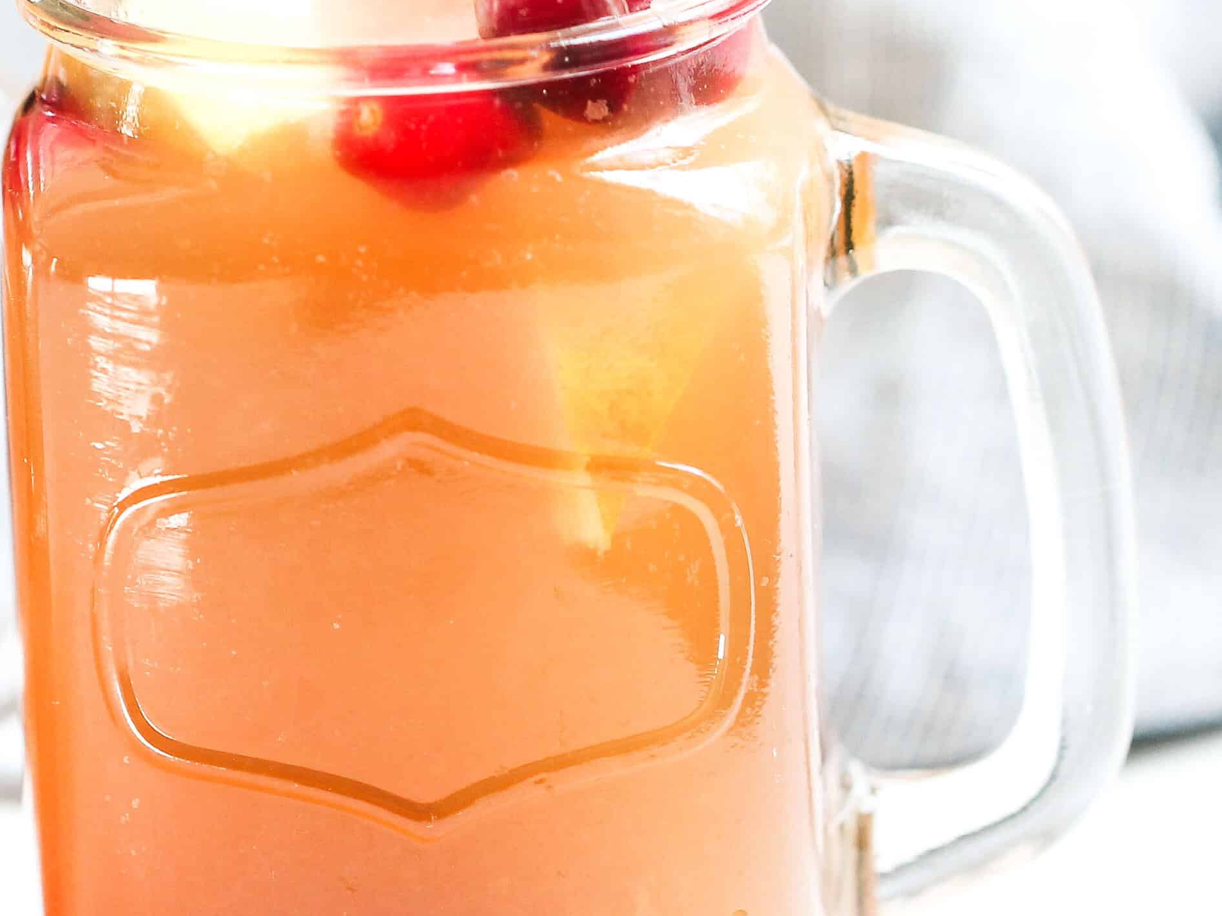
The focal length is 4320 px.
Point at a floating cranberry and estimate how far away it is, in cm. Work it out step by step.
Position in the image: (430, 137)
Edge pixels: (332, 144), (535, 130)
Apparent size = √((535 − 332)² + (144 − 130)²) = 203 px
True size ≈ 1.8 cm
Distance = focal length × true size ÷ apparent size = 4320 × 1.8 ÷ 203 = 38.3 cm
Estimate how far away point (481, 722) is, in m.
0.387
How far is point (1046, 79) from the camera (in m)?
0.515
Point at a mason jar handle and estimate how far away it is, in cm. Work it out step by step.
Position in the image: (1064, 510)
Edge pixels: (980, 153), (1022, 852)
Apparent size = √((1022 − 980)² + (852 − 153)²) = 700 px
True size ≈ 6.7 cm
Distance = focal length × true size ÷ apparent size = 4320 × 6.7 ÷ 700 = 41.3 cm
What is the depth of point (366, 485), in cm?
38.3
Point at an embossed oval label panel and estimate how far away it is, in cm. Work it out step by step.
Position in the image: (425, 617)
Edge pixels: (99, 626), (752, 608)
Apparent size = √((752 − 99)² + (626 − 608)²) = 653 px
True size ≈ 5.9 cm
Distance = focal length × true size ÷ apparent size = 4320 × 5.9 ÷ 653 = 39.0 cm
